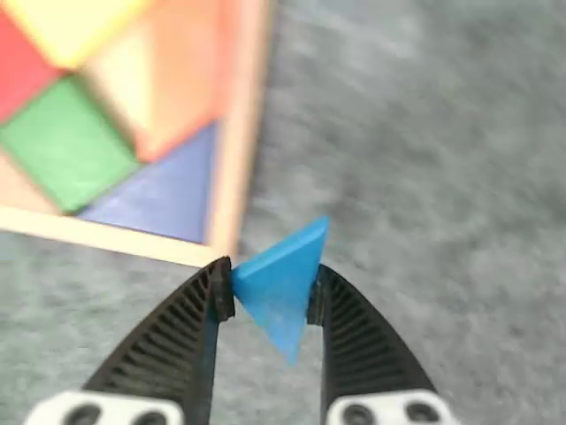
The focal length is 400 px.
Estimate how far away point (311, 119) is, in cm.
14.3
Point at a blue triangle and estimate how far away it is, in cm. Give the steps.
Location: (271, 283)
Opposite edges: (234, 271), (309, 290)
Size in the image = √((309 - 234)² + (290 - 271)²) = 77 px
Real size ≈ 2.3 cm
Depth = focal length · real size / size in the image = 400 · 2.3 / 77 = 11.9 cm
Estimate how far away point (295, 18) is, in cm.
13.1
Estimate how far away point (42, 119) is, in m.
0.14
